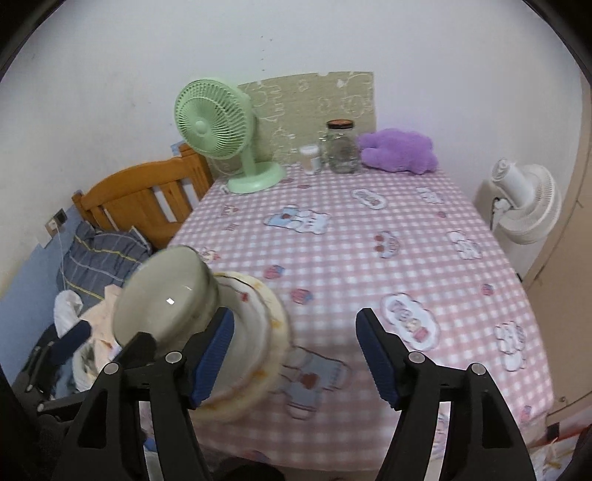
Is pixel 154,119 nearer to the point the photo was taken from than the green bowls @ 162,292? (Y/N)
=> N
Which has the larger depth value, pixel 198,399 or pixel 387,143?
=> pixel 387,143
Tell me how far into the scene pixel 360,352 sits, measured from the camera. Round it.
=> ~25 centimeters
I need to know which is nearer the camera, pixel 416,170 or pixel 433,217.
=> pixel 433,217
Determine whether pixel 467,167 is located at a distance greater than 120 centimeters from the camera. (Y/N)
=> N
